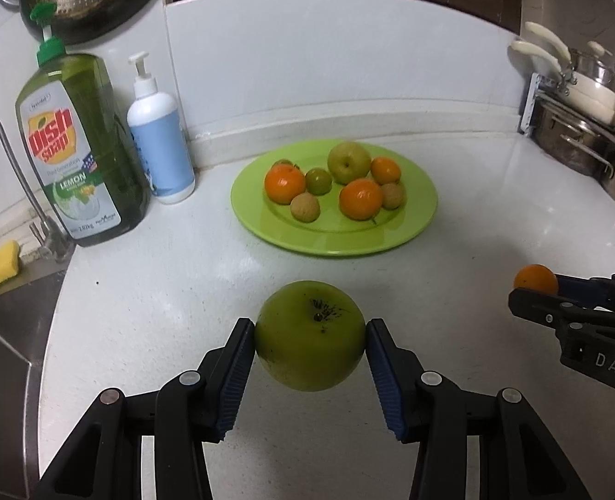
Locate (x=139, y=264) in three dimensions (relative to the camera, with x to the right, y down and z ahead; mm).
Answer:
(-168, 15, 248)

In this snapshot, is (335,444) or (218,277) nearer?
(335,444)

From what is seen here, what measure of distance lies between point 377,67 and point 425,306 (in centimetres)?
36.5

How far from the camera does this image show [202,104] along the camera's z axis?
330mm

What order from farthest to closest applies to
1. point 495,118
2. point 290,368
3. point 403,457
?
point 495,118 → point 403,457 → point 290,368

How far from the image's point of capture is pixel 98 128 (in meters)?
0.205

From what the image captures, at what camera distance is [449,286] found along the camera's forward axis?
0.701 ft

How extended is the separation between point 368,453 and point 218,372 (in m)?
0.112

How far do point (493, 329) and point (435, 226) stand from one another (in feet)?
0.406

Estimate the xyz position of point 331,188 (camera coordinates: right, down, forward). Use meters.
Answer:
(0.026, -0.068, 0.306)

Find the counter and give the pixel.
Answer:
(138, 309)

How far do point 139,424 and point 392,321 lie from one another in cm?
17.5

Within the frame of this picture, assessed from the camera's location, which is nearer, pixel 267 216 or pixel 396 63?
pixel 267 216

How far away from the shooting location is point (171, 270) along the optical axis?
9.46 inches

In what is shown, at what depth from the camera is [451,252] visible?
0.241 metres

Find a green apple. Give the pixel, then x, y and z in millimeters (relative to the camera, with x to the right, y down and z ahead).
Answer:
[310,337], at (1, 32, 101)

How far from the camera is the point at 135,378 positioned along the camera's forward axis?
0.164 meters

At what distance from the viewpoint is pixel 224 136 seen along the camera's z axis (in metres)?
0.361

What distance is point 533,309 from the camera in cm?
12.4
